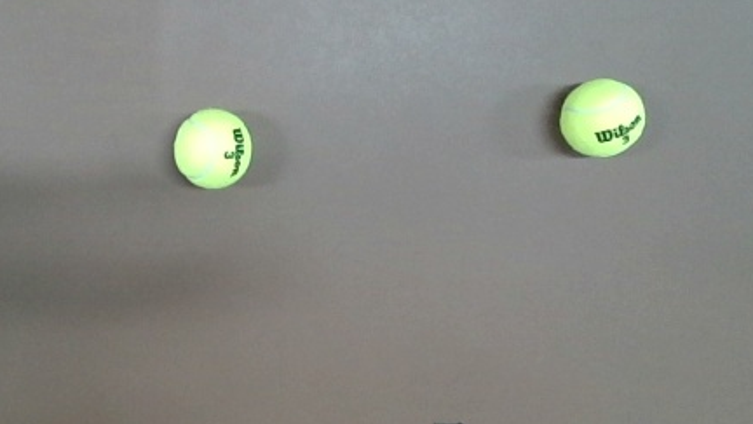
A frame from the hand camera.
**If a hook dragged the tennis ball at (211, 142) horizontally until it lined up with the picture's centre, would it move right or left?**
right

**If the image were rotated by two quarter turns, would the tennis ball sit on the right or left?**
right

